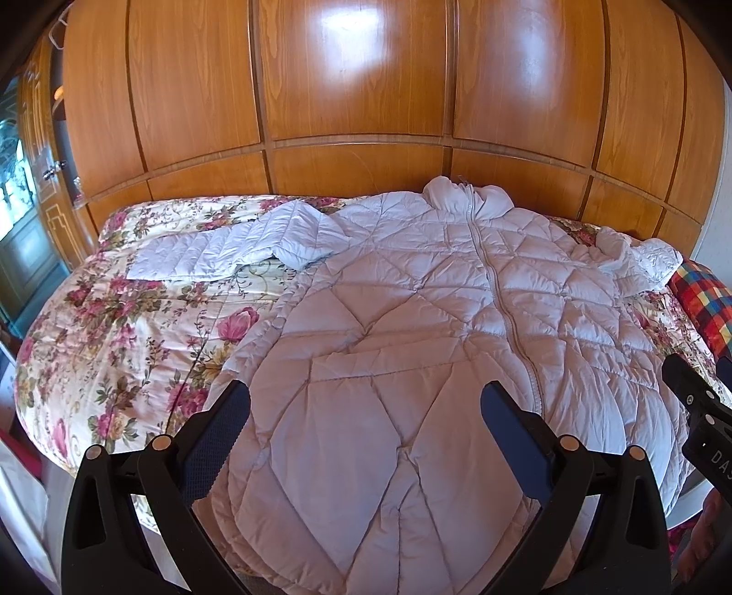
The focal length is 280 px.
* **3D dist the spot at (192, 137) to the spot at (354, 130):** 35cm
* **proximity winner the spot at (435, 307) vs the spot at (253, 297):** the spot at (435, 307)
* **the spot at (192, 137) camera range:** 43cm
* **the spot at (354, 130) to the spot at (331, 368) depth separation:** 20cm
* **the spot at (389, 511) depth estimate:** 15cm
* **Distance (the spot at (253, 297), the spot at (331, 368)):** 19cm
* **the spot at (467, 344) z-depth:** 25cm
